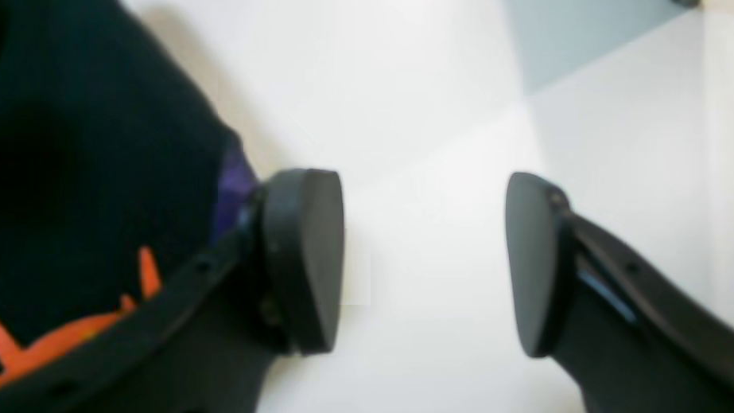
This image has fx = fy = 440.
From the lens, pixel x=262, y=28 is about 0.286 m away.
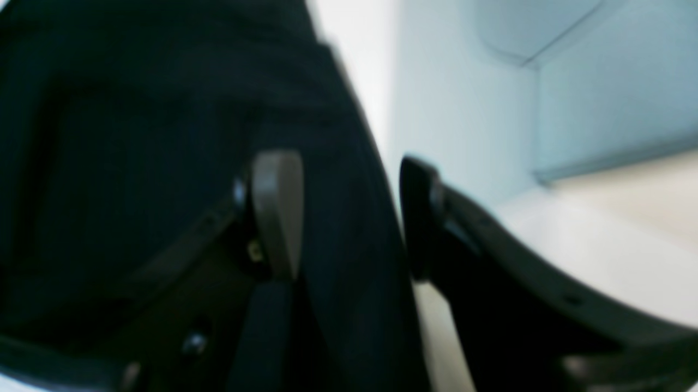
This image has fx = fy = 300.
From the lens, pixel x=567, y=71 is about 0.225 m away.
